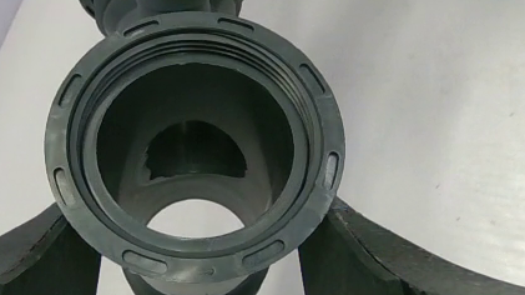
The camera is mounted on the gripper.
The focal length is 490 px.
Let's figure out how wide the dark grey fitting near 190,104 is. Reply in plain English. roughly 69 millimetres
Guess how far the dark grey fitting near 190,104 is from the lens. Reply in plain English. Its depth is about 148 millimetres.
